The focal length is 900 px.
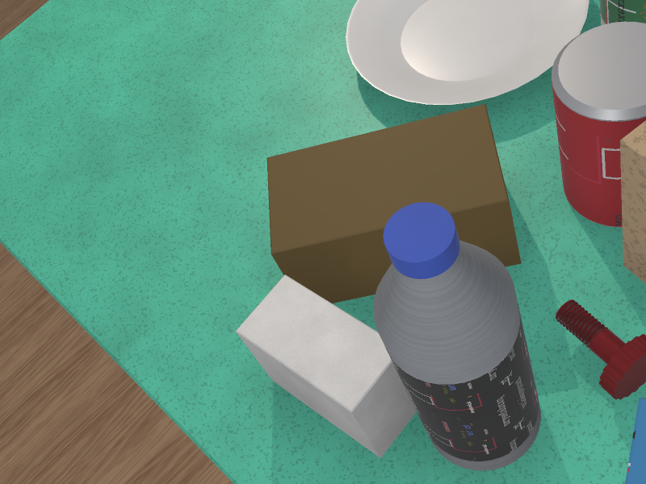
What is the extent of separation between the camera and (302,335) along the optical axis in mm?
506

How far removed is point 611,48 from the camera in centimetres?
50.4

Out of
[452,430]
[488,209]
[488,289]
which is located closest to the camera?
[488,289]

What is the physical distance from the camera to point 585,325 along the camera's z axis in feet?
1.67

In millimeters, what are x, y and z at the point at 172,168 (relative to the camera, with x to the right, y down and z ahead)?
(-118, -58, 707)

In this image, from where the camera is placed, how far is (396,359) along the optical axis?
1.370 feet

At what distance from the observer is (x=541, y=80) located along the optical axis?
65.1 cm

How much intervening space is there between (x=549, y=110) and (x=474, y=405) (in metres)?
0.28

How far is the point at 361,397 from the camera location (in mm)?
474

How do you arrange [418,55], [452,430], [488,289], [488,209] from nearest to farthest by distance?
[488,289]
[452,430]
[488,209]
[418,55]

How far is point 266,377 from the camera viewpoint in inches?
22.73

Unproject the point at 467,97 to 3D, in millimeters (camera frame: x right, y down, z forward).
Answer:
(102, -102, 635)

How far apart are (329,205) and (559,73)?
6.07 inches

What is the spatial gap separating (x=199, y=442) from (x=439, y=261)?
26.3 centimetres

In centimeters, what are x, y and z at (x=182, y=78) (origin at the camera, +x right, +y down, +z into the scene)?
(-11.8, -13.8, 76.3)

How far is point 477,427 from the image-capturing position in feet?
1.49

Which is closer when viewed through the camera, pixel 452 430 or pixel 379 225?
pixel 452 430

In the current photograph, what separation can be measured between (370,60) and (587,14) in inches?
6.50

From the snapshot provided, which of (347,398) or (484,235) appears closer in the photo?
(347,398)

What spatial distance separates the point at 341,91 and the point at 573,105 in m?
0.25

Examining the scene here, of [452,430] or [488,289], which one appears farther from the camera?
[452,430]

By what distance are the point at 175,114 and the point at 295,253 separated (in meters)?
0.25

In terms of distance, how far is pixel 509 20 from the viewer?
0.69 m
